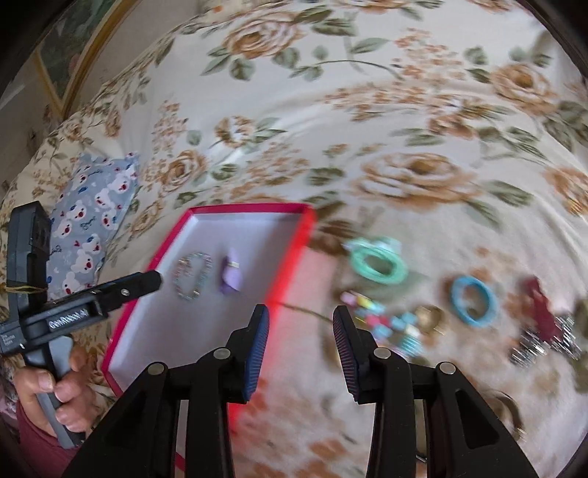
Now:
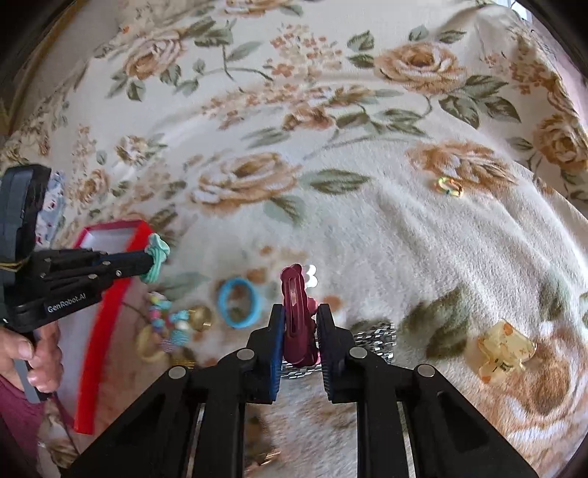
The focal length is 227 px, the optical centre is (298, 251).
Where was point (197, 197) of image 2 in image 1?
[371, 188]
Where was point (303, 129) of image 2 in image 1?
[451, 136]
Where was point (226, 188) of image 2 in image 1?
[409, 183]
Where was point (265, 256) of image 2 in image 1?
[483, 257]
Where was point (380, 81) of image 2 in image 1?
[494, 97]
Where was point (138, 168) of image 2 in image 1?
[247, 152]
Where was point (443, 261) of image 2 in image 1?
[584, 268]
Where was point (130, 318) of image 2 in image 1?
[306, 324]
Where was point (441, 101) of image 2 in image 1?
[544, 124]
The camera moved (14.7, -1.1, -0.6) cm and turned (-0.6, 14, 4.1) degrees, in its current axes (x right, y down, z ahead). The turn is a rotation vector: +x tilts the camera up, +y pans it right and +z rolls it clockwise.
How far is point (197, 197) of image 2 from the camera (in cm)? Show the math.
Match in image 1: (371, 188)
Lens distortion: too large to triangulate
Estimated depth ~ 26.6 cm
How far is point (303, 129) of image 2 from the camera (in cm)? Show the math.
Match in image 1: (451, 136)
Lens distortion: too large to triangulate
Estimated depth ~ 30.4 cm
